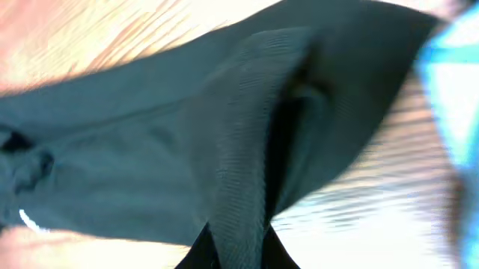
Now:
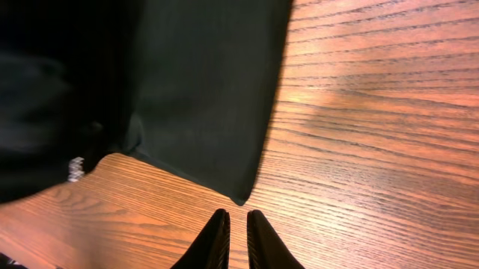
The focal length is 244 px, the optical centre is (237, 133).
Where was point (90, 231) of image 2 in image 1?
out of view
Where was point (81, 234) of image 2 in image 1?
out of view
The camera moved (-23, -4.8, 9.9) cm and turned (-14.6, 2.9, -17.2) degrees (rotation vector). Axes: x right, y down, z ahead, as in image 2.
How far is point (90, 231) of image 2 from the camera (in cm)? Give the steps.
Match in image 1: out of view, so can't triangulate
Depth by eye ≈ 37.0 cm
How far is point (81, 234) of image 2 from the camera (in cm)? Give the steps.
Match in image 1: out of view, so can't triangulate
Depth by eye ≈ 38.5 cm
